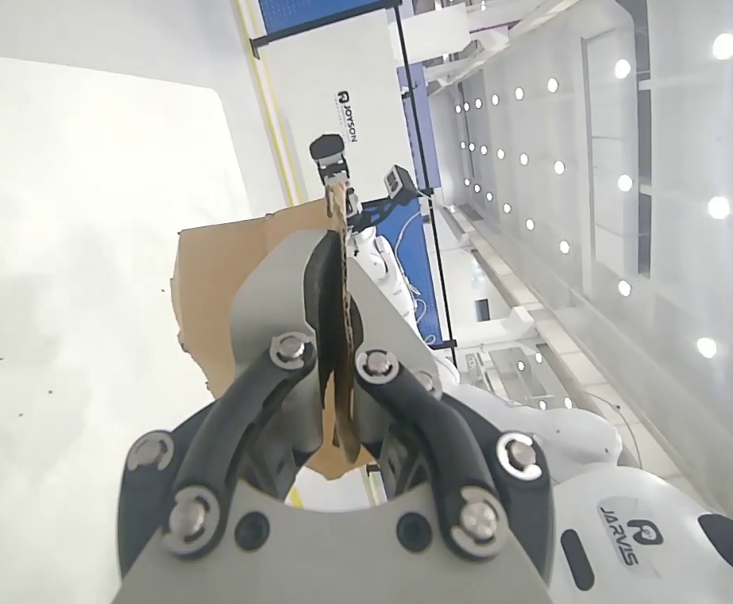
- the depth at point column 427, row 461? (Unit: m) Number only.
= 0.072
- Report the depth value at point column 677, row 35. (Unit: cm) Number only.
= 349.9
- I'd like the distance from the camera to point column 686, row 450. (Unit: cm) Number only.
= 450.2
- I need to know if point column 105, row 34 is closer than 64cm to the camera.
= no
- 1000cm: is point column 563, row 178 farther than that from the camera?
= no
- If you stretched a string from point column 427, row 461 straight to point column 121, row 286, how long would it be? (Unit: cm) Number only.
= 41.8
